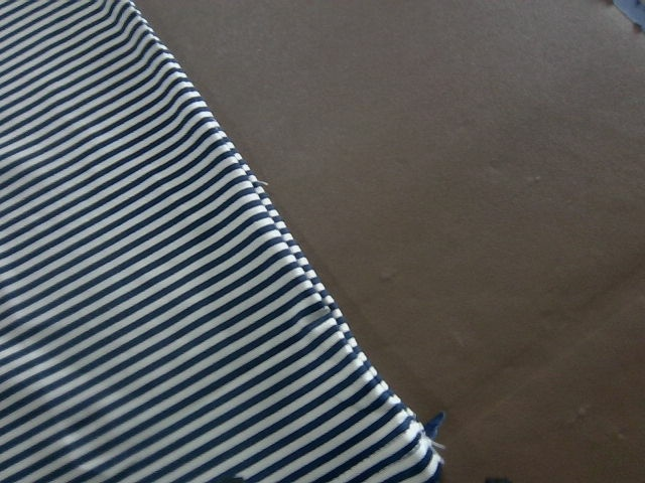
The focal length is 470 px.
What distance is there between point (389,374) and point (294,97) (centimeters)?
12.9

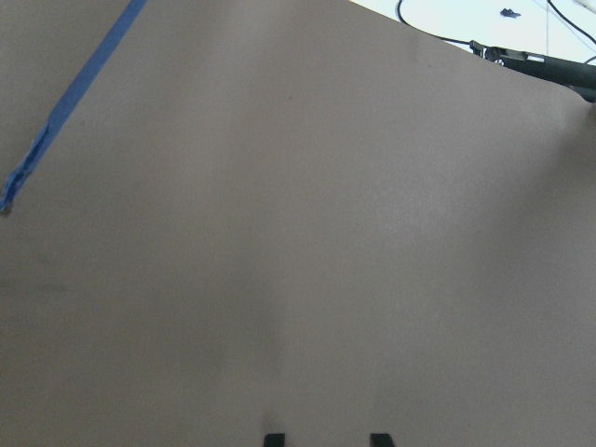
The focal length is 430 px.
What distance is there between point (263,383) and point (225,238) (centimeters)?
8.1

